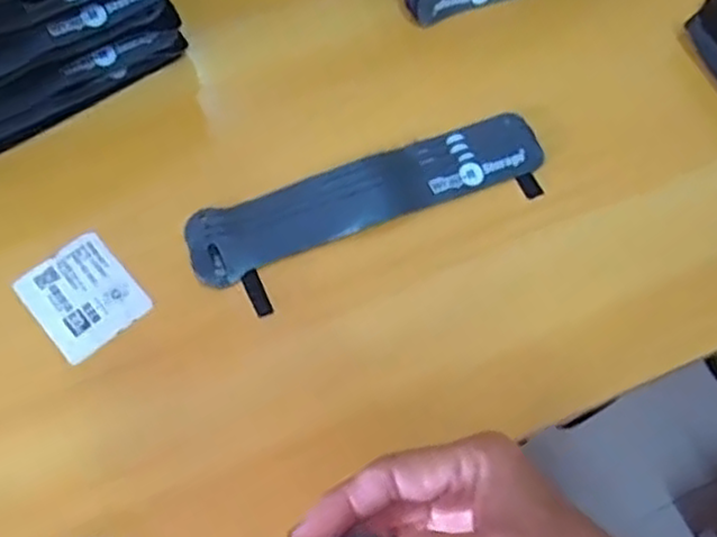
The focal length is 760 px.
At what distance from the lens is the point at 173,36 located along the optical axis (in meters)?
0.435

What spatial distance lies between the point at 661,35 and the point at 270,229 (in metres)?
0.315

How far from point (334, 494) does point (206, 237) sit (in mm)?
173

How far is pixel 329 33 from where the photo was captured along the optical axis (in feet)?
2.368

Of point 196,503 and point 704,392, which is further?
point 704,392

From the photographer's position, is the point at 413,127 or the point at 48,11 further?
the point at 413,127

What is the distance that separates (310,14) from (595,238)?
0.399 m

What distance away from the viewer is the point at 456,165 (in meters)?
0.420

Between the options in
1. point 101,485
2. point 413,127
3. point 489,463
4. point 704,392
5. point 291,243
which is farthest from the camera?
point 704,392

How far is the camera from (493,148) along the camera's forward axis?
424mm

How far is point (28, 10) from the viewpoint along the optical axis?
38.3cm

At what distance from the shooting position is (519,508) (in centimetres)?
25.9

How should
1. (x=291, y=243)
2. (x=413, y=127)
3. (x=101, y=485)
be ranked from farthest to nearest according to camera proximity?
(x=413, y=127), (x=291, y=243), (x=101, y=485)

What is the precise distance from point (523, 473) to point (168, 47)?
0.311 meters

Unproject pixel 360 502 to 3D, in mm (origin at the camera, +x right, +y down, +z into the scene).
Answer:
(1, 85, 274)

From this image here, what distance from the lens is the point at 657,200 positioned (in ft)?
1.441

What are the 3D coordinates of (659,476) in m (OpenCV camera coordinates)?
(0.333, 0.231, 0.839)

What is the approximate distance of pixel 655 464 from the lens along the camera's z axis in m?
0.842

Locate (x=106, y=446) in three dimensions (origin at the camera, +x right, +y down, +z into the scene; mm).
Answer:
(-126, 89, 377)

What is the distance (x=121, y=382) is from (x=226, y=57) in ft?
1.424

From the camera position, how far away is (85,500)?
35.9 cm

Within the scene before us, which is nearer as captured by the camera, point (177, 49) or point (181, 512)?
point (181, 512)

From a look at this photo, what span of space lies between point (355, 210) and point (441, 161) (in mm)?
56
